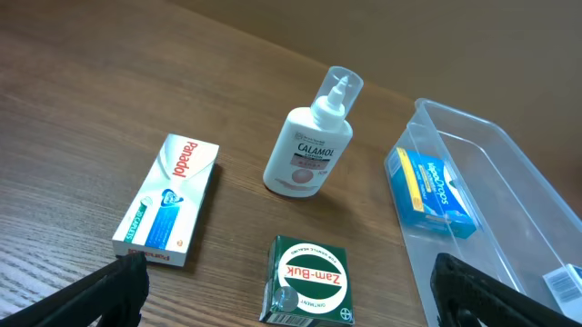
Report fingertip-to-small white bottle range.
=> 168mm.
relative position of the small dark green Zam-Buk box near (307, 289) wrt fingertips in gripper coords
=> Right: 13mm, down: 108mm and forward: 85mm.
